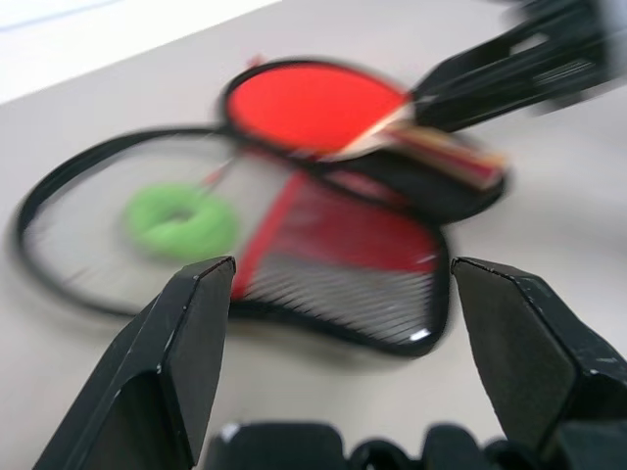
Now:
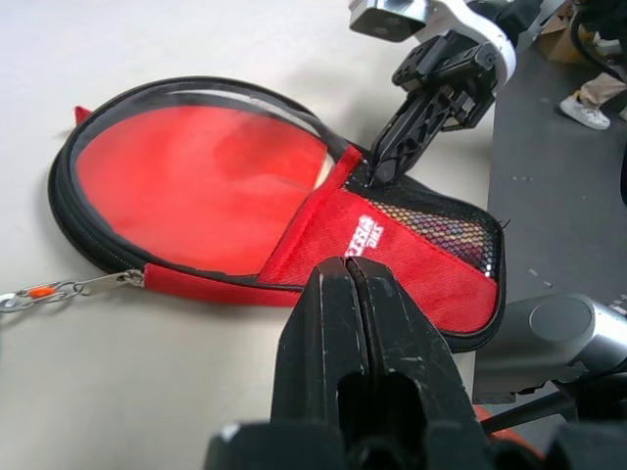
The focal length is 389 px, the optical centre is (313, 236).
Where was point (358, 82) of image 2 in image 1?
[554, 142]
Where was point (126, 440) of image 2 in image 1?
out of view
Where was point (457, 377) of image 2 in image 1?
on the gripper
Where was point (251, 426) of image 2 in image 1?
on the gripper
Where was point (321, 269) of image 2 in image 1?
on the gripper
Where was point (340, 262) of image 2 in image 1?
on the gripper
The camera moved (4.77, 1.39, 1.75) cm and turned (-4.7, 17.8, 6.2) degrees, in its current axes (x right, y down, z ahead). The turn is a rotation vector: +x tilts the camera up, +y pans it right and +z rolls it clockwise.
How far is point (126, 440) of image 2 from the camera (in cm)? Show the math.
Match in image 1: out of view, so can't triangulate
Depth ≈ 14.9 cm
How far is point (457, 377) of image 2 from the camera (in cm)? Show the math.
Match in image 1: it moves with the camera, so can't triangulate
Depth ≈ 6.1 cm
